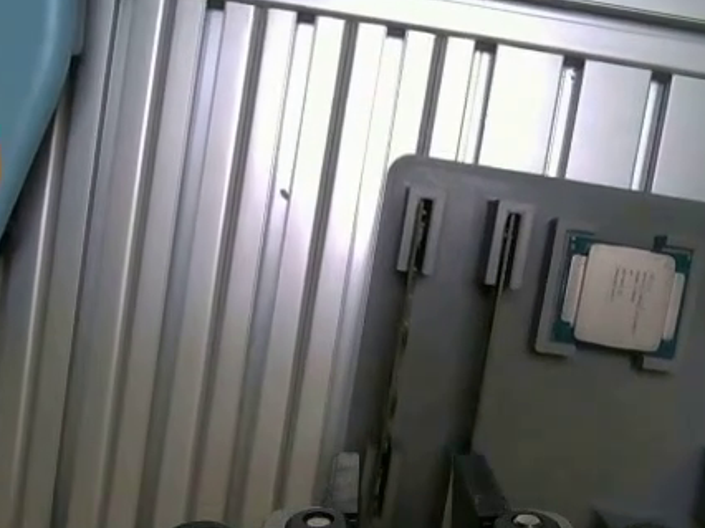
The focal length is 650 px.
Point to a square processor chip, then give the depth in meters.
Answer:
(626, 295), 0.271 meters

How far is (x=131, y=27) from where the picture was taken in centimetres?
29.1

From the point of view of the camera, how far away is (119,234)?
0.294 m

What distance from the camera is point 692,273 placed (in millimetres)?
274

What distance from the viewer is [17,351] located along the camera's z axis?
295 mm

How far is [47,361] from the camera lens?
0.968 feet

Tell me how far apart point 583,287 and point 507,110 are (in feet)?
0.279

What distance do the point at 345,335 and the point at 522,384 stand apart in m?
0.082

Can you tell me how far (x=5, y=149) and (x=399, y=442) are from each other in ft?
0.664

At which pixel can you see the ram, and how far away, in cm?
(399, 364), 27.9 cm

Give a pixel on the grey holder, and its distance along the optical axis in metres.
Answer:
(608, 431), 0.287 metres

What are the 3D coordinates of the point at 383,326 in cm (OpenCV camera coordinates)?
(1.4, 2.8, 28.7)

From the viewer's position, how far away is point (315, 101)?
11.50 inches

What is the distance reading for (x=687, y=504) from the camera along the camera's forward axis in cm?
28.8

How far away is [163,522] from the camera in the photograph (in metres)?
0.298

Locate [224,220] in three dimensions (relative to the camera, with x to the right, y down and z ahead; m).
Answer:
(-0.057, -0.019, 0.294)

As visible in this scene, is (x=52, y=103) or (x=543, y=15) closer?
(x=52, y=103)

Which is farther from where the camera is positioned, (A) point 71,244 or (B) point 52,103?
(A) point 71,244

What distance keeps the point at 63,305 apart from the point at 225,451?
0.099 meters

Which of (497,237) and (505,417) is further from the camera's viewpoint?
(505,417)

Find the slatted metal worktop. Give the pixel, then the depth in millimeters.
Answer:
(211, 219), 294 millimeters
